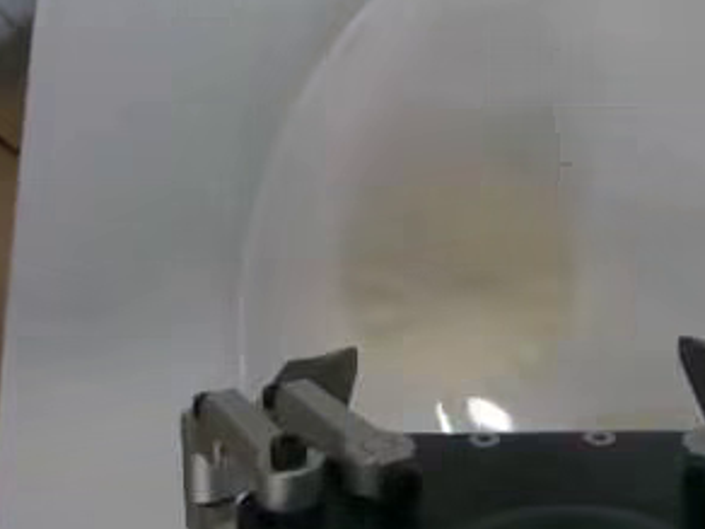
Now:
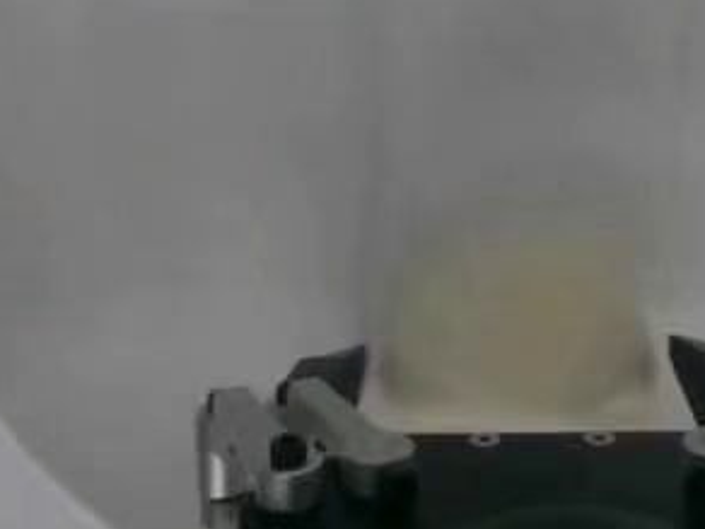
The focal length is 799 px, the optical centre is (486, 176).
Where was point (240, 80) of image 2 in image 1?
[473, 304]
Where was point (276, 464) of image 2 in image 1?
on the gripper
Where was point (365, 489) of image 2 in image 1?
on the gripper
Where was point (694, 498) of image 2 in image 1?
on the gripper
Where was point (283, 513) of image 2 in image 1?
on the gripper
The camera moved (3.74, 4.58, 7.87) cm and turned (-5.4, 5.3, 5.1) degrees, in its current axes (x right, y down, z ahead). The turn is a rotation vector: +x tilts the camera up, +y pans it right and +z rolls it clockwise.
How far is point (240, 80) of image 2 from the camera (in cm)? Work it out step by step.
Same point in image 1: (473, 304)
Lens distortion: small
Without the rotation = (473, 304) rotated by (5.4, -5.3, -5.1) degrees = (407, 232)
Parallax in x = 407 - 240 = 167 px
Pixels from centre = 407 - 486 = -79 px
Depth = (focal length × move right - pixels from centre × move ahead) / parallax = (799 × 3.74 - (-79) × 7.87) / 167 = (2988.26 - (-621.73)) / 167 = 3609.99 / 167 = 21.6 cm
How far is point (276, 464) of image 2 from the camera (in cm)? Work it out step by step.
Same point in image 1: it moves with the camera, so can't triangulate
Estimated depth ≈ 14.7 cm
